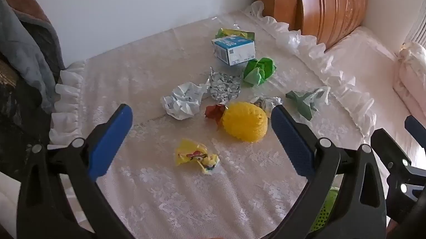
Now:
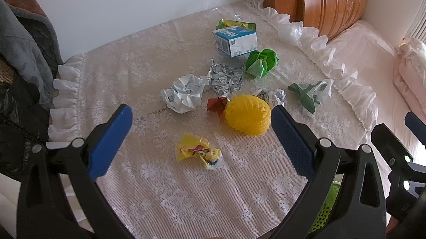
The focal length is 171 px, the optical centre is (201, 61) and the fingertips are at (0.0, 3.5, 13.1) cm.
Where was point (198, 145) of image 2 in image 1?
[196, 150]
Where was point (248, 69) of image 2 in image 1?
[246, 77]
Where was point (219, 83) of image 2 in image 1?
[217, 91]
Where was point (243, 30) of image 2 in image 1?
[242, 39]
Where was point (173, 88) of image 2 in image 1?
[173, 95]
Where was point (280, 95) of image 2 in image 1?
[276, 103]
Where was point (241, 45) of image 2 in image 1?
[239, 54]
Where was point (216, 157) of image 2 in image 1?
[214, 162]
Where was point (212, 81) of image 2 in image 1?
[210, 89]
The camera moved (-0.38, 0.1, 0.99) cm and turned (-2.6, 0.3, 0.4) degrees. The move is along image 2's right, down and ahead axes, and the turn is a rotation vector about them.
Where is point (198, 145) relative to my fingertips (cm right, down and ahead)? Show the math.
Same point in image 1: (196, 150)
Lens distortion: too large to triangulate
Depth ≈ 23.5 cm
Right of the camera ≈ -0.4 cm
Down from the camera ≈ 12.6 cm
From the fingertips = (right, down, depth) - fingertips = (-0.4, 12.6, 23.5) - (0.0, 3.5, 13.1) = (-0.4, 9.1, 10.4) cm
Between the fingers? no
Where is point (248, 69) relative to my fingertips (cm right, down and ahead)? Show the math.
Same point in image 1: (246, 77)
Lens distortion: small
Without the rotation = (246, 77) rotated by (2.6, -0.3, -0.4) degrees = (245, 69)
Disparity in x = 245 - 248 = -3 px, too small to triangulate
Depth ≈ 29.7 cm
Right of the camera ≈ 8.5 cm
Down from the camera ≈ 1.5 cm
From the fingertips = (right, down, depth) - fingertips = (8.5, 1.5, 29.7) - (0.0, 3.5, 13.1) = (8.5, -2.0, 16.6) cm
Between the fingers? no
